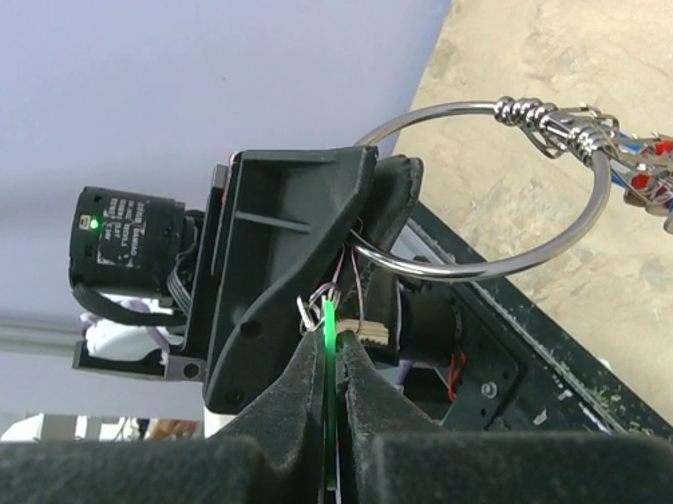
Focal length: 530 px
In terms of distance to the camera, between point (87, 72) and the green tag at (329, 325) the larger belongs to point (87, 72).
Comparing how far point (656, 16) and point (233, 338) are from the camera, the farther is point (656, 16).
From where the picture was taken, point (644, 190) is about sixteen centimetres away.
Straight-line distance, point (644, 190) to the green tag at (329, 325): ten centimetres.
